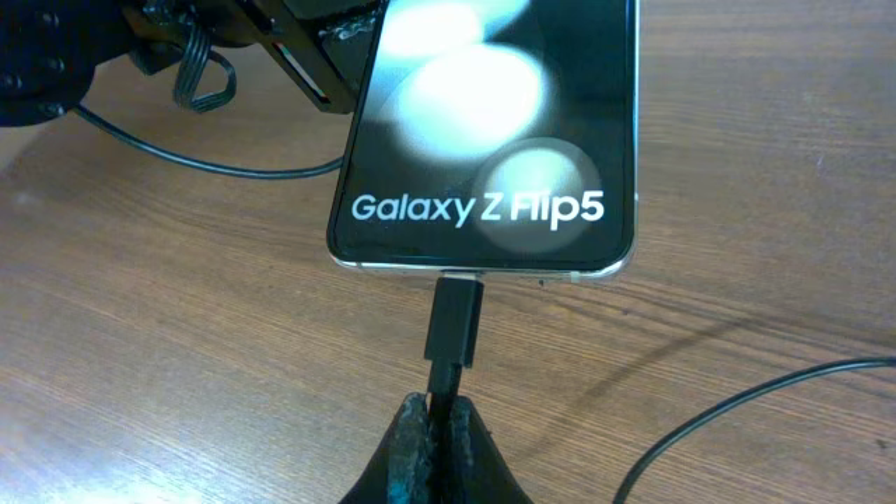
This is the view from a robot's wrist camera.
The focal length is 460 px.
> What lateral offset do the fingertips have to make up to be aligned with the phone at (486, 188) in inches? Number only. Use signs: + is right.
0.3
> Estimate how far from the lens the phone at (486, 188) is. (Unit: inches) Number only.
3.1
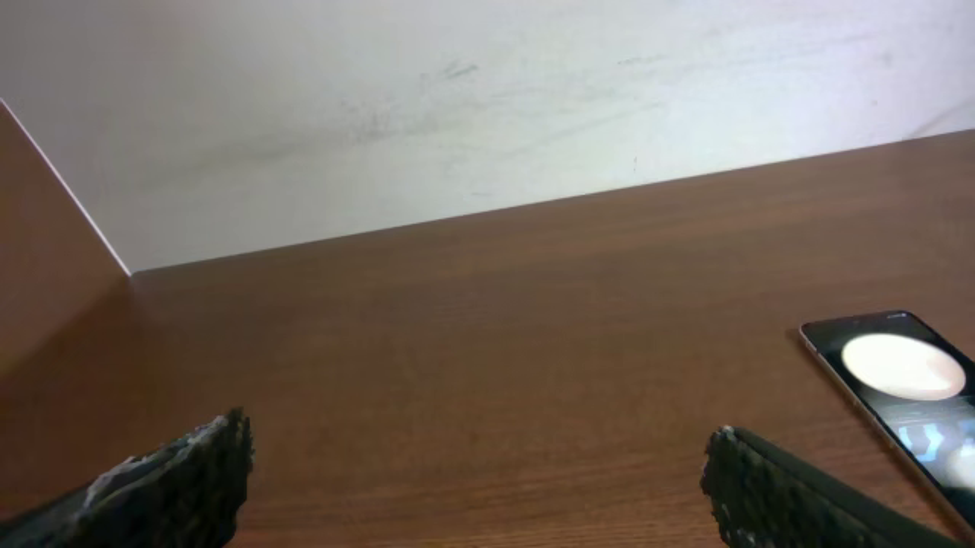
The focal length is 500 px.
> What lateral offset do the fingertips have to make up to be aligned with the phone at (905, 373) in inches? Number only. Count right as positive.
9.7
> Estimate how far from the lens the phone at (905, 373) is. (Unit: inches) Number only.
11.4
